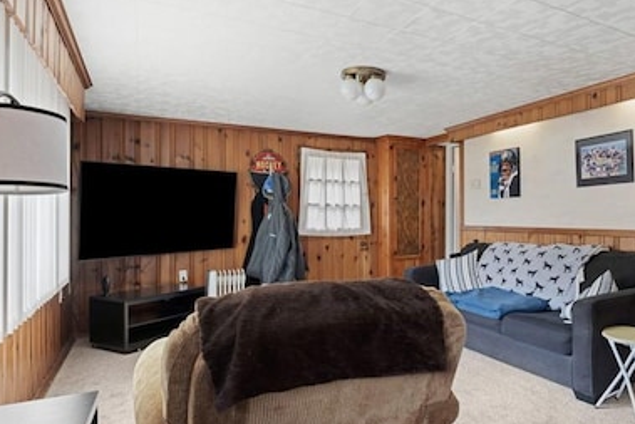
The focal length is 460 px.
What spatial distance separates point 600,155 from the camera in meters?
3.67

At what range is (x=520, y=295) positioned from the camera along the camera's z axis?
149 inches

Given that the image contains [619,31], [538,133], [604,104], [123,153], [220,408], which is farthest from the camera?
[123,153]

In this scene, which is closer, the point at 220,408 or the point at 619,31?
the point at 220,408

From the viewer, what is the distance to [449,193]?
6507 mm

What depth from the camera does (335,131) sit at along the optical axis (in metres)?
6.01

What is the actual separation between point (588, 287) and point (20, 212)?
3.58 metres

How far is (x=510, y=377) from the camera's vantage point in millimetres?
3220

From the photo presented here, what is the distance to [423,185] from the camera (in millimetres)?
6423

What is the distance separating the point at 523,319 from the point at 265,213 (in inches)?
131

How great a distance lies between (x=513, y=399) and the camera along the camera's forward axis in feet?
9.30

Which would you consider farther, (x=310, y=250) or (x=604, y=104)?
(x=310, y=250)

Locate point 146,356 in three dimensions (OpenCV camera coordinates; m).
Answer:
(-0.57, 0.50, 1.74)

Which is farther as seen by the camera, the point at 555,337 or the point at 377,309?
the point at 555,337

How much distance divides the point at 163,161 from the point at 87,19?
2.83 meters

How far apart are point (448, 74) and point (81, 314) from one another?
4274 mm

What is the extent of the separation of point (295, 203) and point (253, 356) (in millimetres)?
4899

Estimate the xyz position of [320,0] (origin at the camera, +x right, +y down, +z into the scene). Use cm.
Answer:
(3, -106, 237)

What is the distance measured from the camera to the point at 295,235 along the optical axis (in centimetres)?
514

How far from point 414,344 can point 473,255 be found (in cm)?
343

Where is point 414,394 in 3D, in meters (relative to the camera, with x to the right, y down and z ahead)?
(0.32, 0.59, 1.46)

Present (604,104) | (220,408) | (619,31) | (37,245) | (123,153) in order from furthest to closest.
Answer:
(123,153), (604,104), (37,245), (619,31), (220,408)

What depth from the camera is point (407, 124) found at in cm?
543
